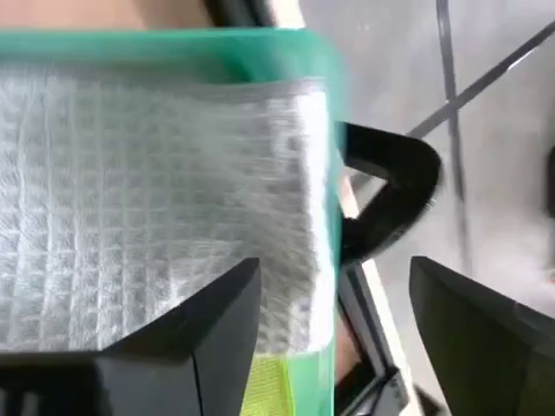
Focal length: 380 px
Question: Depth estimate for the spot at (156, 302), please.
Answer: Around 134 mm.

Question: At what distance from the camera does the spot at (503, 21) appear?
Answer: The spot at (503, 21) sits about 1888 mm away.

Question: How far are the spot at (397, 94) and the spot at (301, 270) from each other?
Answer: I'd say 1629 mm.

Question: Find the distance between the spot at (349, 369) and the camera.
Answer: 286 mm.

